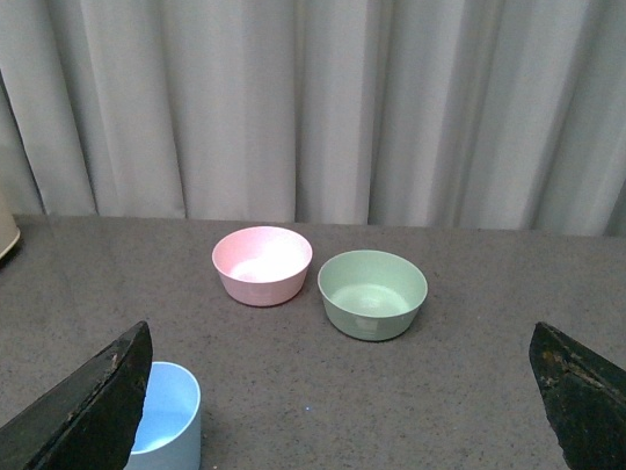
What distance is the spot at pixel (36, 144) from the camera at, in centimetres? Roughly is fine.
approx. 64 cm
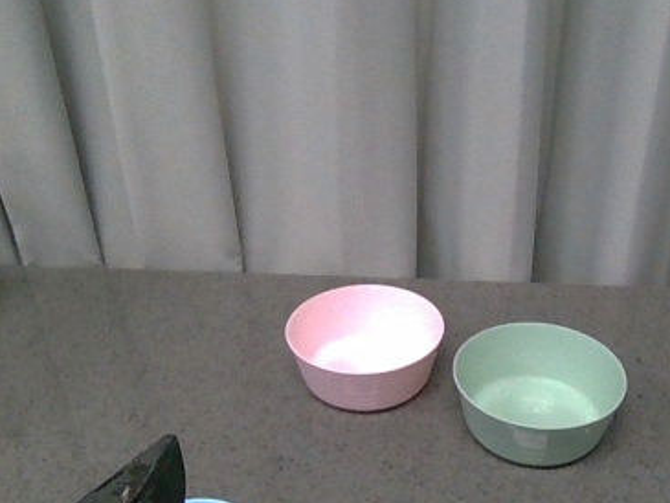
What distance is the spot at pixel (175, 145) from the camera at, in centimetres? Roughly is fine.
approx. 68 cm
